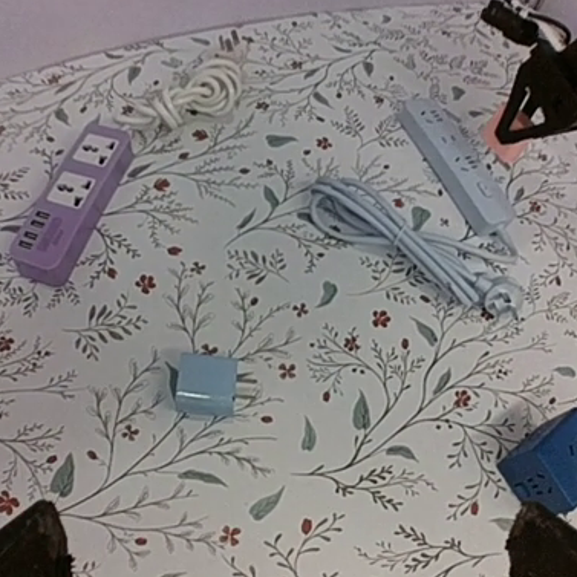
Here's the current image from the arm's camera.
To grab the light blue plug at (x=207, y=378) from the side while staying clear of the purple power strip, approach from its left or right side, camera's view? right
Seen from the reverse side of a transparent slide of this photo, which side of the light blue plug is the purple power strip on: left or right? right
